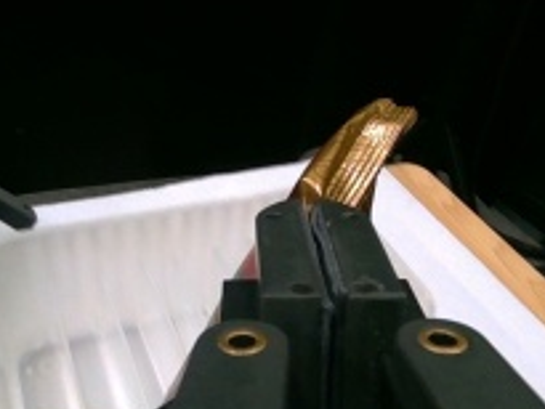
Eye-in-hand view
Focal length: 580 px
Q1. Locate the tub and estimate the distance from the camera (centimetres).
A1. (97, 327), 38.5 centimetres

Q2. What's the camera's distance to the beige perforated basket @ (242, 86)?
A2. I can't find the beige perforated basket in this picture.

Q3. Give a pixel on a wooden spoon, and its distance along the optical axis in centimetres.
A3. There isn't a wooden spoon in this view.

Q4. What's the range from the camera to the surface at (323, 309)?
A4. 7.9 centimetres

